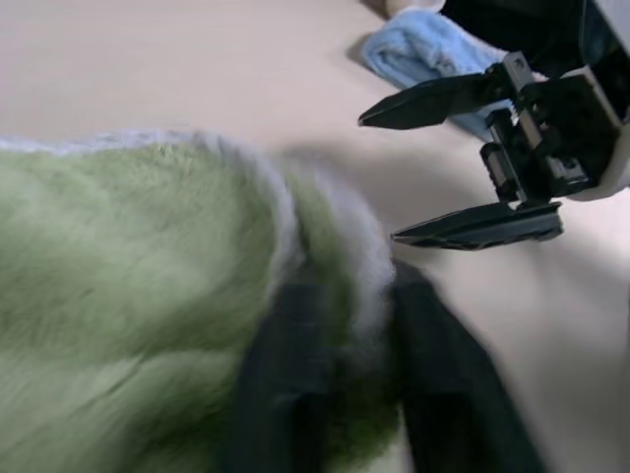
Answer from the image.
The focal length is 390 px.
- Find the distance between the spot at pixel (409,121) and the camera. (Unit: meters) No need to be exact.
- ~0.21 m
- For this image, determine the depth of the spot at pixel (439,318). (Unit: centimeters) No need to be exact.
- ~7 cm
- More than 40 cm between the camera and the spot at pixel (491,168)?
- no
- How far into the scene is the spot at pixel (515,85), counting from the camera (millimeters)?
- ~194 mm
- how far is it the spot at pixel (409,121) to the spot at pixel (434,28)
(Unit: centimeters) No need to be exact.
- ~25 cm
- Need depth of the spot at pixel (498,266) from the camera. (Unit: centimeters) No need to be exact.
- ~23 cm
